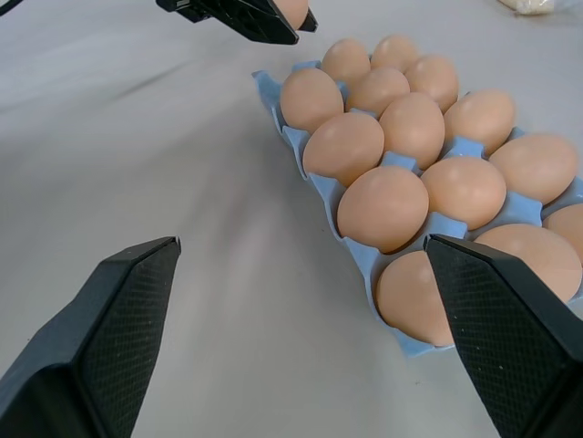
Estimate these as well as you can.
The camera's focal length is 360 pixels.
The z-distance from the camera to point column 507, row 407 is 6.7 cm.
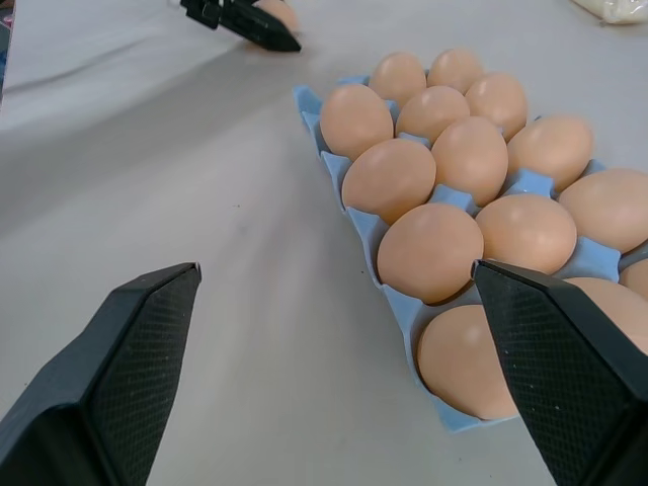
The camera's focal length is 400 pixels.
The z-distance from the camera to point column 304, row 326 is 18.5 cm.
